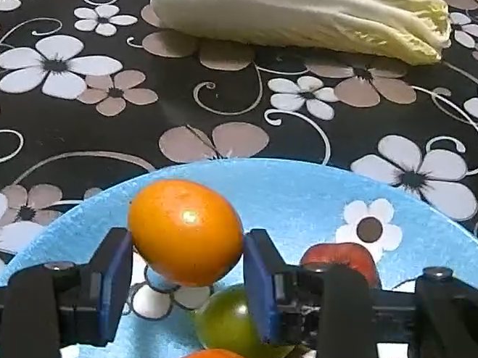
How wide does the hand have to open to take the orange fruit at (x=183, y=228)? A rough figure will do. 4cm
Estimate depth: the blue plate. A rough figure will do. 22cm
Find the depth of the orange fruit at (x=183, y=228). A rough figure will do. 15cm
